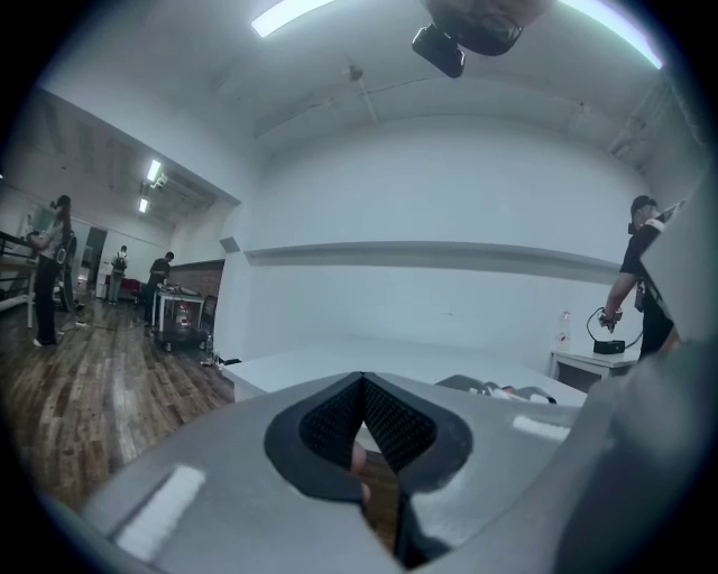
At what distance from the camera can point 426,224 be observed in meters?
1.082

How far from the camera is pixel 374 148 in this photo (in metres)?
1.346

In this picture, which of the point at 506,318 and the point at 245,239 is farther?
the point at 245,239

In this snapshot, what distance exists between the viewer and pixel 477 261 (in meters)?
1.050

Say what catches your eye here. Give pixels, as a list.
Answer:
- small white stand [591,362]

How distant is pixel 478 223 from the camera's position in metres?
0.957

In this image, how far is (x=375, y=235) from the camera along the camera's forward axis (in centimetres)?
120.5

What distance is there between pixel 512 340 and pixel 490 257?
0.594 meters

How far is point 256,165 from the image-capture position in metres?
1.767

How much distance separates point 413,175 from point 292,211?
3.905 ft

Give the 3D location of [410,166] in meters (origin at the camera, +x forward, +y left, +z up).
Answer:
(1.190, -0.403, 0.999)

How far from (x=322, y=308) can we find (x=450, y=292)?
3.357 feet

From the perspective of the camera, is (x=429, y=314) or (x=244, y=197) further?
(x=244, y=197)

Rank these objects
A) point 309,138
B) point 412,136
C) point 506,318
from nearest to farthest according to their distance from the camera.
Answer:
point 506,318
point 412,136
point 309,138

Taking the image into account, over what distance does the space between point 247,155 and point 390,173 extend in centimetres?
191.4

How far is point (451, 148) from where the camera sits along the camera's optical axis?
3.553 feet

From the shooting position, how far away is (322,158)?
1.559 metres

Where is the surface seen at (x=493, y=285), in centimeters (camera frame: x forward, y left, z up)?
(99.2, -90.6, 1.6)
